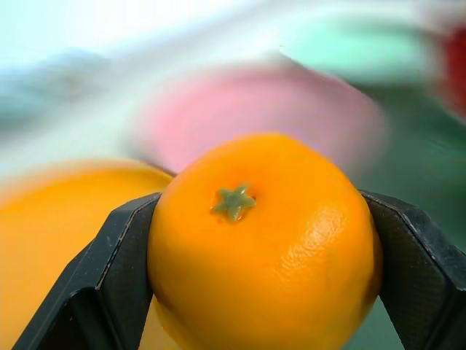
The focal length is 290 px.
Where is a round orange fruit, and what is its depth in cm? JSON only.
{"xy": [264, 254], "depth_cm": 6.7}
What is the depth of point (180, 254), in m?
0.07
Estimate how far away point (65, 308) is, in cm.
5.5
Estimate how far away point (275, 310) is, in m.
0.06
